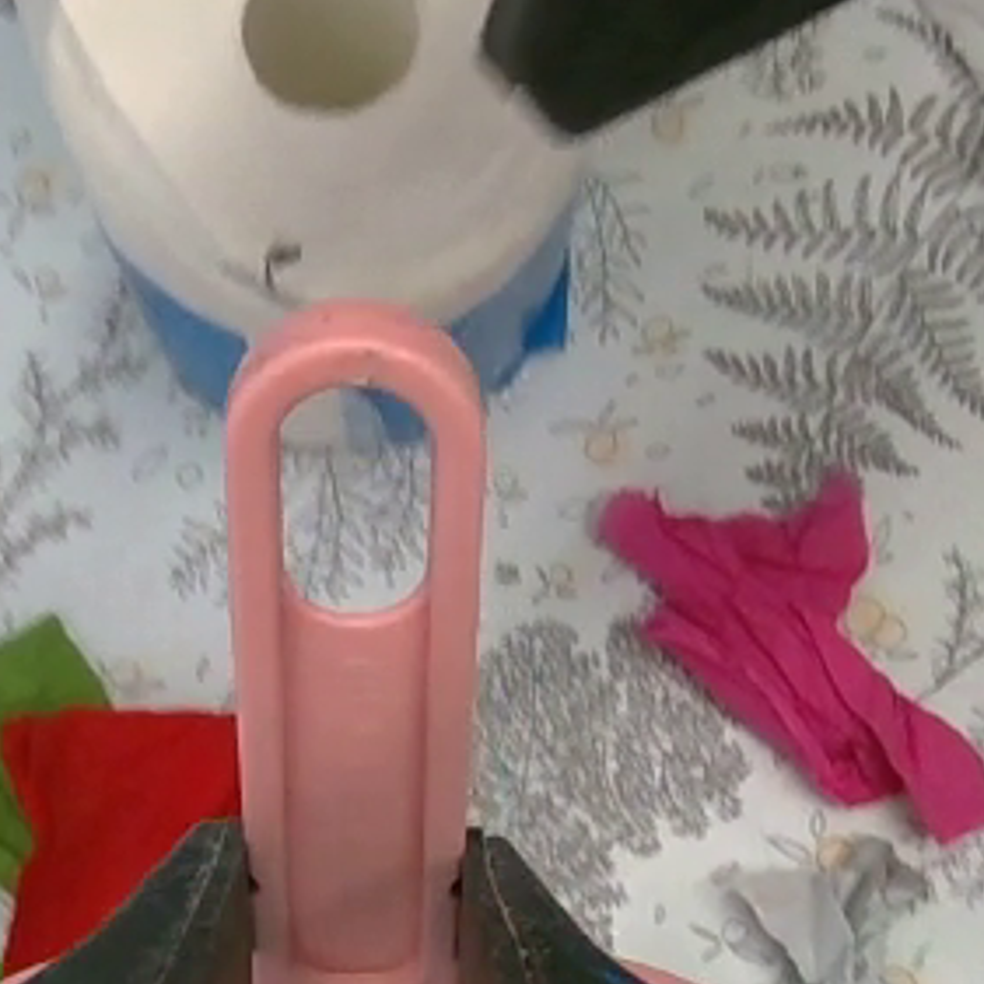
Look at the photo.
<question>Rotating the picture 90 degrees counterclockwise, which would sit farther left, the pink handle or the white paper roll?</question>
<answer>The white paper roll</answer>
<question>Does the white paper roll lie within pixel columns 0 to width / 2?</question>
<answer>Yes</answer>
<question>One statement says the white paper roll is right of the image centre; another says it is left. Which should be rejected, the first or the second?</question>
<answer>The first</answer>
